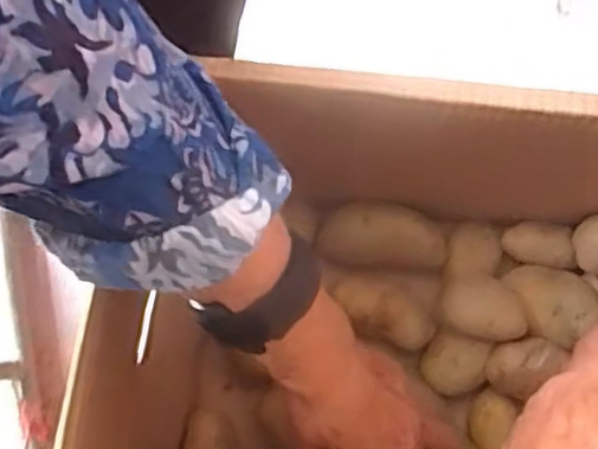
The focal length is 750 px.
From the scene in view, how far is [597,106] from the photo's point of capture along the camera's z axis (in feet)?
1.321

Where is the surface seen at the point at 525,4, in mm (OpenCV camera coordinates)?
(216, -211, 701)

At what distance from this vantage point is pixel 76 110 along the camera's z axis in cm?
25.6

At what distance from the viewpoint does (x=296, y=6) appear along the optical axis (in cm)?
74.9

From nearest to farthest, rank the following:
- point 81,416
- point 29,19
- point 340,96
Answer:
point 29,19 → point 81,416 → point 340,96

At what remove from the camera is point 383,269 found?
0.615 metres

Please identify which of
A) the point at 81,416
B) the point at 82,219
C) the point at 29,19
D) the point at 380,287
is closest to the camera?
the point at 29,19

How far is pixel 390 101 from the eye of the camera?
1.400 feet

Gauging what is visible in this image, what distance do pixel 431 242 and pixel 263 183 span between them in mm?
306

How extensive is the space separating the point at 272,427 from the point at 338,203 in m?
0.182

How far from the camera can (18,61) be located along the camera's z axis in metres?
0.236

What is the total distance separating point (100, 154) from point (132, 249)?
57mm

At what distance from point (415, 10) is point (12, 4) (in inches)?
22.15

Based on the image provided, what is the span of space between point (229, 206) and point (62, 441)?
167 millimetres

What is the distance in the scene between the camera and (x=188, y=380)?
60.0cm

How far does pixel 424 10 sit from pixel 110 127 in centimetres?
53.5

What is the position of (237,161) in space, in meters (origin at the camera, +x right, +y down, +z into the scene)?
(-0.024, -0.025, 0.310)

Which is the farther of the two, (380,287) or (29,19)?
(380,287)

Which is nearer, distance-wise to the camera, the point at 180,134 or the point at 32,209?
the point at 180,134

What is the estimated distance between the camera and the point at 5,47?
0.231 meters

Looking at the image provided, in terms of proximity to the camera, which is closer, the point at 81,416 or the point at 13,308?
the point at 81,416

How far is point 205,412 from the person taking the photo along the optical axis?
1.977ft

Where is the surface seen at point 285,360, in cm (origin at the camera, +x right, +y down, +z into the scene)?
(-0.6, 6.3, 35.0)
